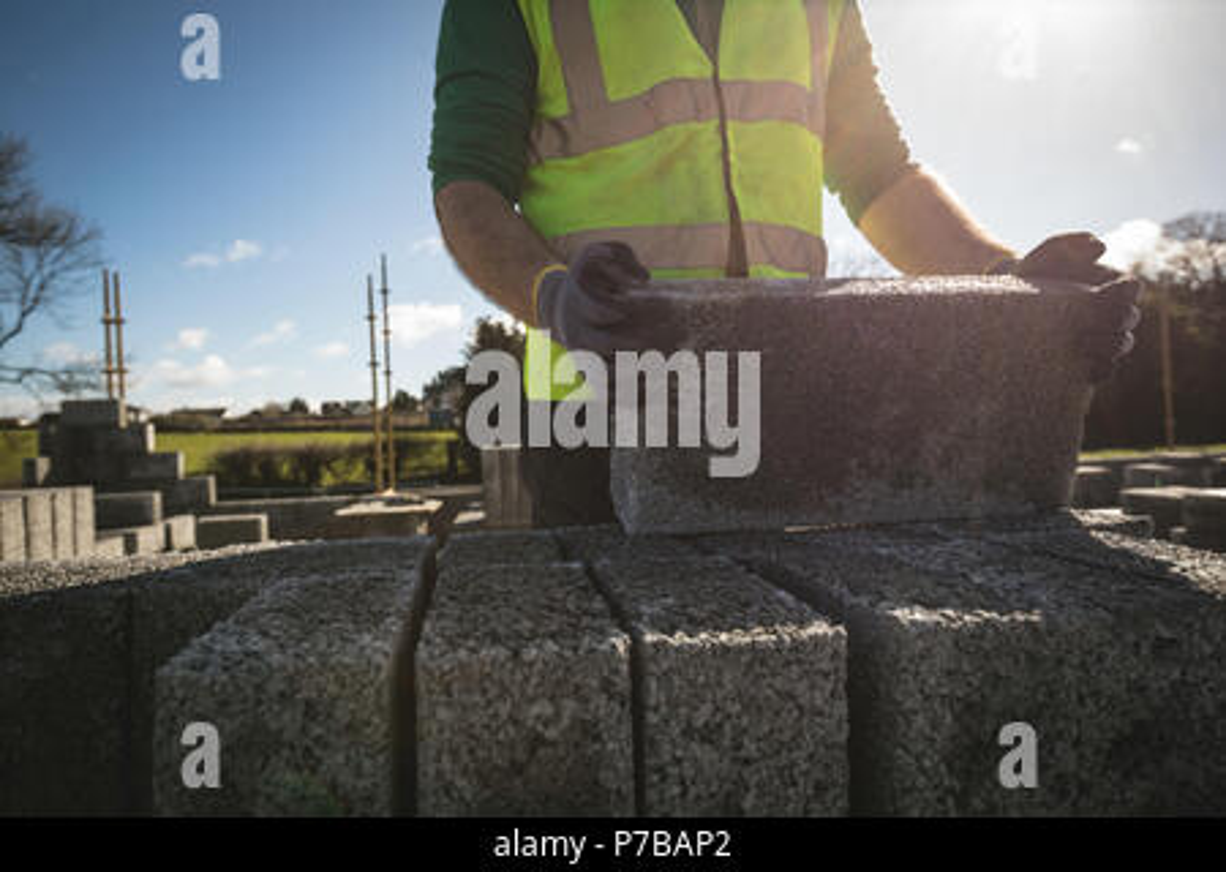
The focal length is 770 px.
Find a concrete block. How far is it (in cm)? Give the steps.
Pixel: (875, 404)
Edges: (614, 453), (1082, 377)
Span in the image = √((1082 - 614)² + (453 - 377)²) = 474 px
Physical span ≈ 43.0 cm
Depth = focal length · physical span / span in the image = 770 · 43.0 / 474 = 69.9 cm
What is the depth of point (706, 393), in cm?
67.6
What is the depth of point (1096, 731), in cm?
45.3
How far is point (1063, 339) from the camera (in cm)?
71.8
